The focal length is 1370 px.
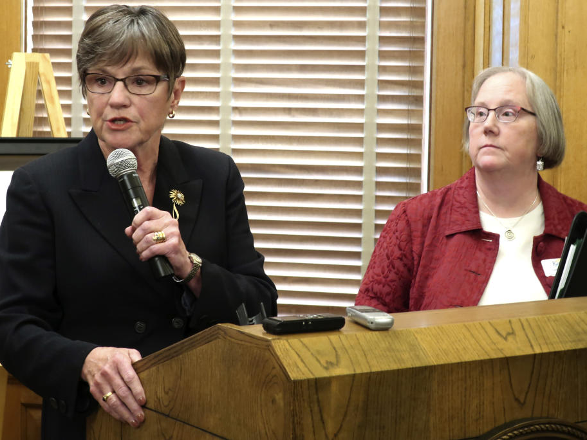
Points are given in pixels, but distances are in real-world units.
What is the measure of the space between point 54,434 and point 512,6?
3055 mm

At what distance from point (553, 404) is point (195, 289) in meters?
1.28

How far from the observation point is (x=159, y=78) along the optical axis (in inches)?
119

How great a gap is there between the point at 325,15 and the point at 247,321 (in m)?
3.53

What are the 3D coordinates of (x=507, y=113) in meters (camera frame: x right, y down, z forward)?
(0.68, -0.34, 4.39)

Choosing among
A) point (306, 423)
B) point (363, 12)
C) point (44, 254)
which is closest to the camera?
point (306, 423)

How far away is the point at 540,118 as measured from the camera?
4.39m

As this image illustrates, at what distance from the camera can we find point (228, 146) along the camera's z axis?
249 inches

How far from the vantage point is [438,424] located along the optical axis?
63.4 inches

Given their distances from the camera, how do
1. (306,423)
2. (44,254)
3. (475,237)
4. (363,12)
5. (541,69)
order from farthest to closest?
(363,12) → (541,69) → (475,237) → (44,254) → (306,423)

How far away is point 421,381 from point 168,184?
169 cm

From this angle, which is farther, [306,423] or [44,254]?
[44,254]

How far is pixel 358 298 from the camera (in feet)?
13.9

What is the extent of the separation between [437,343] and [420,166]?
460 centimetres

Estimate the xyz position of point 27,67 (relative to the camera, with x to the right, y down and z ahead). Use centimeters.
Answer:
(-100, -58, 518)

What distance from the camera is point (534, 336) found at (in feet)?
5.76

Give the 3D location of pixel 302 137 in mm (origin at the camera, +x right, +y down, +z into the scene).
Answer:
(43, -376, 6278)

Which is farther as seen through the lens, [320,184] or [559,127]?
[320,184]

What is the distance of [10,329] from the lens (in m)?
2.67

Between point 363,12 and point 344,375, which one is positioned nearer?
point 344,375

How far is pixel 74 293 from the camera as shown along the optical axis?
2.87 meters

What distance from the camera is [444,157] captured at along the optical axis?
5.94 m

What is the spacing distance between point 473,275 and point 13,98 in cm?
199
